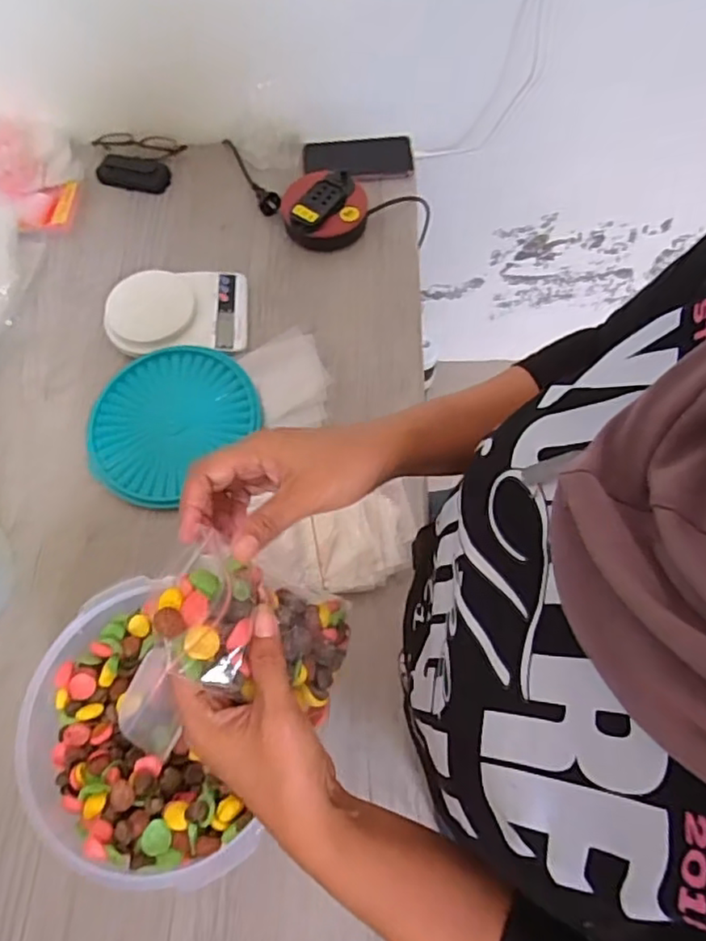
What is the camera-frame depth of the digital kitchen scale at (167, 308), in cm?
80.9
